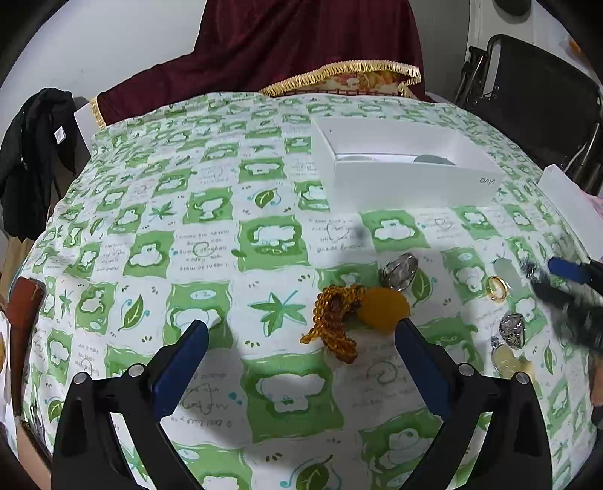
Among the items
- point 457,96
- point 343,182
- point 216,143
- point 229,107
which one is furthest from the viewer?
point 457,96

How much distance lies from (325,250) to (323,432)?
0.351 feet

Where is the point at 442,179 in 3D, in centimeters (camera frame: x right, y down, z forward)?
(11.3, -6.2, 15.5)

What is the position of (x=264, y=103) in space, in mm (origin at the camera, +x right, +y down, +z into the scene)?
(-70, -282, 355)

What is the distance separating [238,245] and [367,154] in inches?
6.84

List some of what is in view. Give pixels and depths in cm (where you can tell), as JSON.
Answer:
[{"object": "worktop", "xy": [189, 244], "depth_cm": 15.1}, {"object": "amber bead bracelet", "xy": [335, 320]}]

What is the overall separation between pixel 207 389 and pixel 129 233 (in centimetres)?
15.1

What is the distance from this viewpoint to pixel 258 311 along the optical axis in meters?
0.124

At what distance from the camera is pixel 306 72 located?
1.170 ft

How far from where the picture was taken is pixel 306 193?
7.32 inches

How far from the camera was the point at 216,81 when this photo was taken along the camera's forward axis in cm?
31.4

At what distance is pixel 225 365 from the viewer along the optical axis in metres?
0.104

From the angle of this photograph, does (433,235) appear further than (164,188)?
No

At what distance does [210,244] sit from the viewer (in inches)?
5.94

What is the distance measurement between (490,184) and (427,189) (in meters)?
0.085

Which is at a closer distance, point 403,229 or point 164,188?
point 403,229

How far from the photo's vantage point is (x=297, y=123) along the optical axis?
0.283 m

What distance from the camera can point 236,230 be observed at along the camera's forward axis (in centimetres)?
15.9
